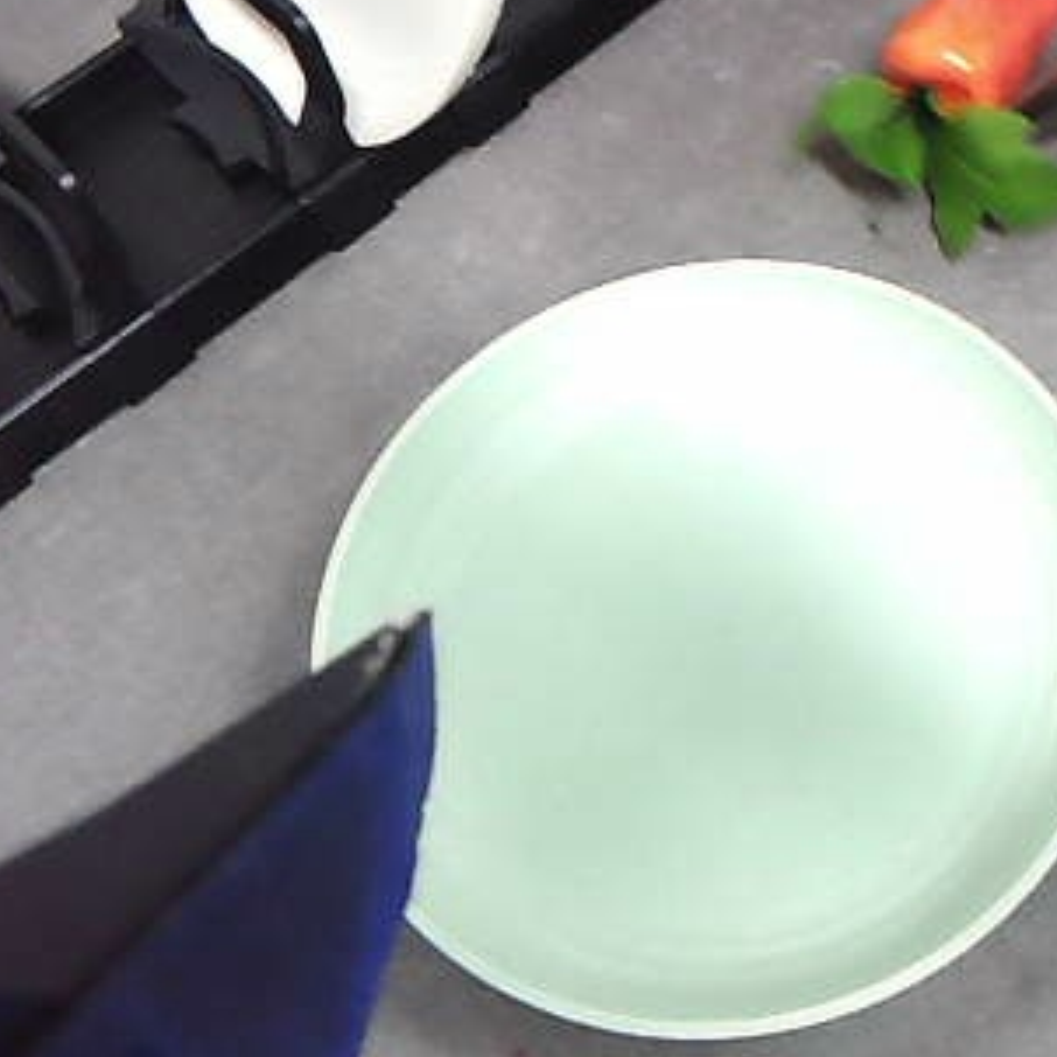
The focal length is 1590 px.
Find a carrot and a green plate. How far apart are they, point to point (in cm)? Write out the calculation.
Carrot: at (971, 47), depth ≈ 45.1 cm
Green plate: at (761, 547), depth ≈ 41.4 cm
Offset in the image plane ≈ 15.0 cm
Depth offset = 45.1 - 41.4 = 3.7 cm
Distance = √(offset in the image plane² + depth offset²) = √(15.0² + 3.7²) = 15.4 cm
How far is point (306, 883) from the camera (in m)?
0.102
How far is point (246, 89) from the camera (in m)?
0.500
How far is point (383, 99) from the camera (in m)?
0.466
